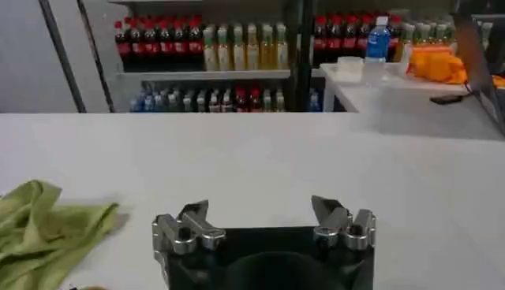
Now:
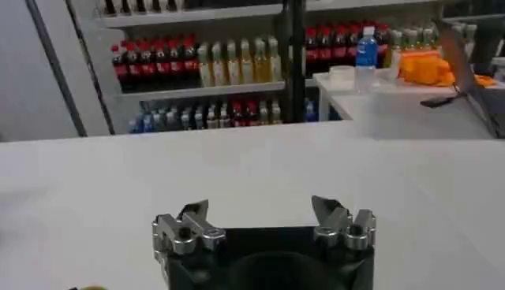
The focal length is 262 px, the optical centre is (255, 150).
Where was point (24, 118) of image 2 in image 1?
[23, 92]
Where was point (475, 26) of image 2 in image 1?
[491, 25]
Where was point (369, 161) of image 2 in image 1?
[375, 156]
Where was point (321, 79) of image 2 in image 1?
[328, 69]
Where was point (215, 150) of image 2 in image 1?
[216, 135]
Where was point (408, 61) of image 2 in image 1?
[419, 56]
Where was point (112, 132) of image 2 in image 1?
[112, 111]
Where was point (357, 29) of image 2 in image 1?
[368, 19]
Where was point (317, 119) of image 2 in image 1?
[322, 110]
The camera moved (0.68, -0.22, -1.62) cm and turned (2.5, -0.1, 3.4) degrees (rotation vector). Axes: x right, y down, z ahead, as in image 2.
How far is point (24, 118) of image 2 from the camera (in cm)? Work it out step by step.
Same point in image 1: (23, 92)
Lens distortion: small
Corrected for the turn = (23, 92) rotated by (-2.5, 0.1, -3.4) degrees = (23, 118)
Disparity in x = 23 − 24 = -1 px, too small to triangulate
Depth ≈ 197.9 cm
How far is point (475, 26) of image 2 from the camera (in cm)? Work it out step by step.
Same point in image 1: (491, 25)
Lens distortion: small
Corrected for the turn = (491, 25) rotated by (-2.5, 0.1, -3.4) degrees = (480, 25)
Disparity in x = 480 − 475 = 5 px, too small to triangulate
Depth ≈ 126.1 cm
